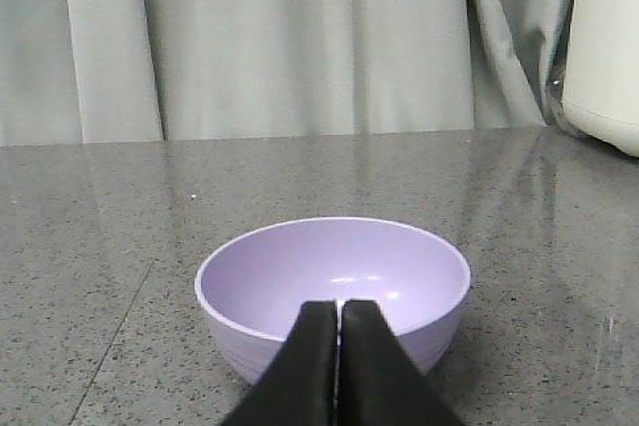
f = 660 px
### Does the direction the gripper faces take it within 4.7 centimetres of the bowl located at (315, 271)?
no

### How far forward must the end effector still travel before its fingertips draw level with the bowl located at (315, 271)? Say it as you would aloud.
twenty-four centimetres

